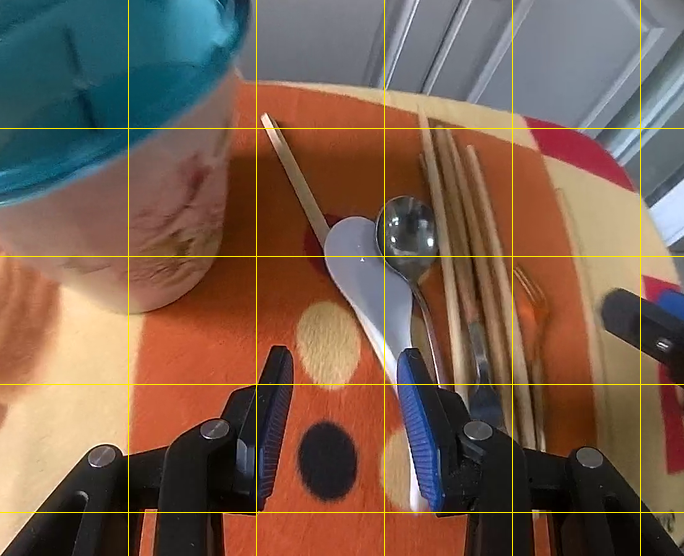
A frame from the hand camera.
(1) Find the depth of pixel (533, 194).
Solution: 245 mm
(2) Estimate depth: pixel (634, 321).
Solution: 115 mm
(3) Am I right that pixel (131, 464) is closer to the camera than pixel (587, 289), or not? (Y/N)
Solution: Y
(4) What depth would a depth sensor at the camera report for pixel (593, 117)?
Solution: 600 mm
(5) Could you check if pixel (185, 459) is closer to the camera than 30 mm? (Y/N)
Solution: N
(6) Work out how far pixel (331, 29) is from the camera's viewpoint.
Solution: 426 mm
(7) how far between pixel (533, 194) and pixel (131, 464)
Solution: 275 mm
